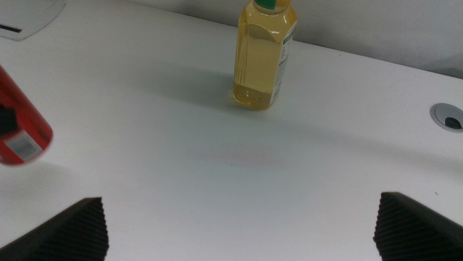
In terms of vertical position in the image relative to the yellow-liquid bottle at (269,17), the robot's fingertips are further down.
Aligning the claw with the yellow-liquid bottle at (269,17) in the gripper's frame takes 1.3 in to the right and 2.6 in up.
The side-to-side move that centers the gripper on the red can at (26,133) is 7.3 in to the left.
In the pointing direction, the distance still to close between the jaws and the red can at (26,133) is 6.5 in.
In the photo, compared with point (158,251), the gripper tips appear higher.
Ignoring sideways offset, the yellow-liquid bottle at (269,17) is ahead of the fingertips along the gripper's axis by 10.7 in.
